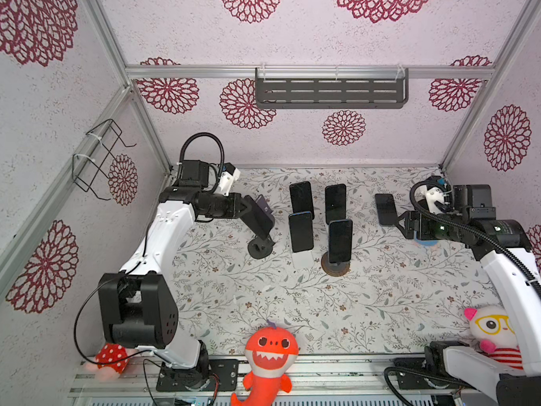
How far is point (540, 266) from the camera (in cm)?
81.0
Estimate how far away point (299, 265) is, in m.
0.947
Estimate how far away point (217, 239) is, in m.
1.018
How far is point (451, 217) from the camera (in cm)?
62.2
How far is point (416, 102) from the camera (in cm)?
105.9
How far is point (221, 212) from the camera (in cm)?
74.1
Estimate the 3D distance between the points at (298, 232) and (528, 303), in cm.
57.7
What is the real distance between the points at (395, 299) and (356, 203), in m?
0.372
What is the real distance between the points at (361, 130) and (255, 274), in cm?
68.0
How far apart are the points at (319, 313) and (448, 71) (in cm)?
86.2
